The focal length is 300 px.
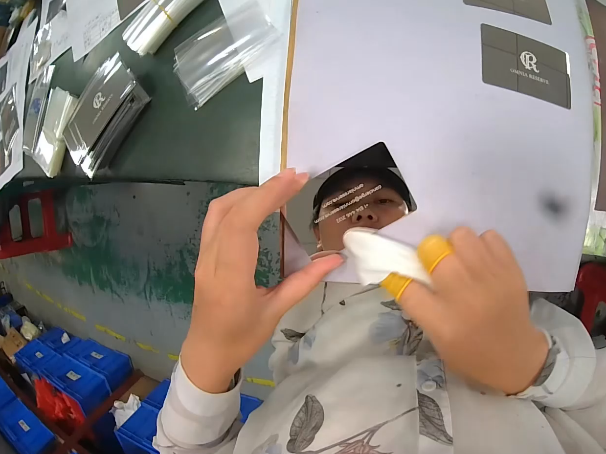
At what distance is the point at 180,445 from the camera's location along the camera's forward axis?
0.224 meters

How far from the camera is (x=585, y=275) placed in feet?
2.300

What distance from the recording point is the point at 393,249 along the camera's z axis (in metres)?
0.187

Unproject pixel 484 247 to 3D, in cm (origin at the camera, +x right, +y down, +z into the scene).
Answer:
(11.0, 1.2, 15.9)

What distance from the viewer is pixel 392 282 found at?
184 mm

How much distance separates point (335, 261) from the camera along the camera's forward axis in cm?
20.8

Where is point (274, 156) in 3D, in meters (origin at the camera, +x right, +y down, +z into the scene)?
(-0.023, -0.055, 0.228)

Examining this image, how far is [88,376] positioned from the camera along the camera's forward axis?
0.984 metres

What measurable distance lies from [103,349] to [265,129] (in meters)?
1.729

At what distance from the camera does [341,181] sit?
17.10 inches

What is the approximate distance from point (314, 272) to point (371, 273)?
1.53 inches

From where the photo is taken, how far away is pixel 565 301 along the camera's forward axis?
756 mm

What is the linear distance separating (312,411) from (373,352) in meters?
0.115

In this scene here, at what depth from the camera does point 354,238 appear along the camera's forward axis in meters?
0.202

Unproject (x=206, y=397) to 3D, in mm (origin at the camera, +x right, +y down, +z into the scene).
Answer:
(-83, 138, 209)
